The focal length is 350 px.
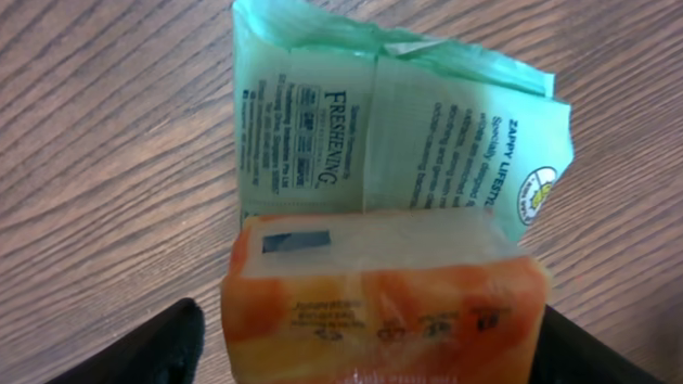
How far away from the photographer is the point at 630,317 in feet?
0.743

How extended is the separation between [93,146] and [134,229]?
4.7cm

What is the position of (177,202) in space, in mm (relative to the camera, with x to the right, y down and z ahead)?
(-87, 5, 187)

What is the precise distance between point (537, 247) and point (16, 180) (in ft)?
0.935

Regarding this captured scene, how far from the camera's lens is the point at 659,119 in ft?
0.607

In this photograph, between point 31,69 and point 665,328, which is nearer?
point 31,69

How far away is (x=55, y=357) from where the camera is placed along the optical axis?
21.4 centimetres

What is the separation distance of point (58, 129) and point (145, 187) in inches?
1.87

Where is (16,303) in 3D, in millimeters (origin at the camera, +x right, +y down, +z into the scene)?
(-185, 63, 201)

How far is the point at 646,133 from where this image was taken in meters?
0.187

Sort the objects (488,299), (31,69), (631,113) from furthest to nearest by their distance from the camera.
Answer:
(631,113)
(31,69)
(488,299)

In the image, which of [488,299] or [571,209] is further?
[571,209]

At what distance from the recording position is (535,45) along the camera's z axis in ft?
0.558

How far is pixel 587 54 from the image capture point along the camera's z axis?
0.173 m

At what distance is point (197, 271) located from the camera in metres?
0.200

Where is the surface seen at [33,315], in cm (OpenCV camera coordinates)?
(-17.9, 7.1, 20.4)

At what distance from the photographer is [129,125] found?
173 mm

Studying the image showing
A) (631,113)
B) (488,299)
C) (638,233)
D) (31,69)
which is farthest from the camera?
(638,233)

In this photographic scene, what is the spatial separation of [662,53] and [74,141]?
0.297 metres

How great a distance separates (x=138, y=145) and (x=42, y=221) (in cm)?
6.9

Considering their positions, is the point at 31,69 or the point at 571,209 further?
the point at 571,209

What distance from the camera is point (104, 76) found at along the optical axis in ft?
0.541

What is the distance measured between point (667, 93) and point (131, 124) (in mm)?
274
